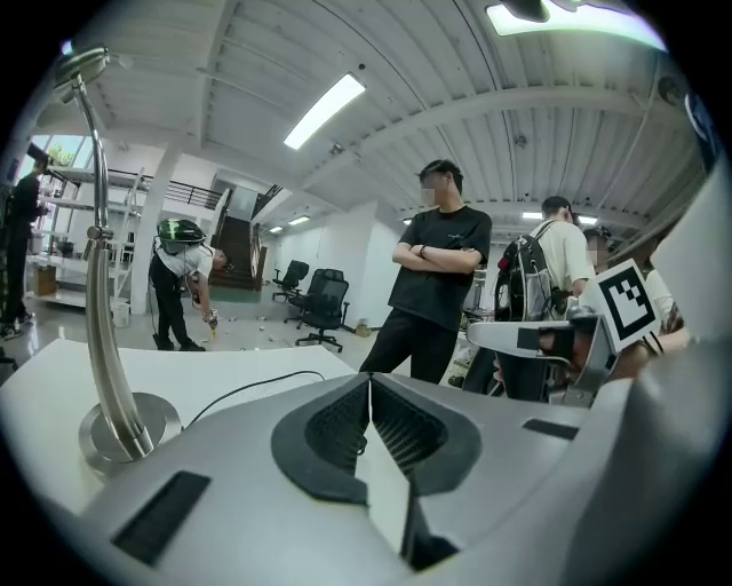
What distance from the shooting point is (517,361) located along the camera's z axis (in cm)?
13.3

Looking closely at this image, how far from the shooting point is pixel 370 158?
2.11 meters

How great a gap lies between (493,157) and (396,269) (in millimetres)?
2688

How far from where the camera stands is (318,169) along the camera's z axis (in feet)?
7.97

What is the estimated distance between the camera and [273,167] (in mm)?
2390

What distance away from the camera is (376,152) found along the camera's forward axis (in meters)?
1.97

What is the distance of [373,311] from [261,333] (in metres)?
2.07

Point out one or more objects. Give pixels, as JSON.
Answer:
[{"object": "cable", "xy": [245, 387]}]

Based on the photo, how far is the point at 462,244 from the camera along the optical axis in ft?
2.24

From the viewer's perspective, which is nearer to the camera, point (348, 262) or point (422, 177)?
point (422, 177)

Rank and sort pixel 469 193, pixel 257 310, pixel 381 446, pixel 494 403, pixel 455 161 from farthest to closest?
pixel 257 310 → pixel 469 193 → pixel 455 161 → pixel 381 446 → pixel 494 403

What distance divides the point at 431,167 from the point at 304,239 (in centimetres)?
446.0

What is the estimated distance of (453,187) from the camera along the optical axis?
75.2 centimetres

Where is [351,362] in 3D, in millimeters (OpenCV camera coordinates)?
(-202, 911, 2077)

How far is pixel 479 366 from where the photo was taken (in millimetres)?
752

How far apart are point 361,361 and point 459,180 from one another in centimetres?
214.5

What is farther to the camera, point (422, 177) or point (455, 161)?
point (455, 161)

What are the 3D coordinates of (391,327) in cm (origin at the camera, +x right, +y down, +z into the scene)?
(12.2, 19.2, 86.0)
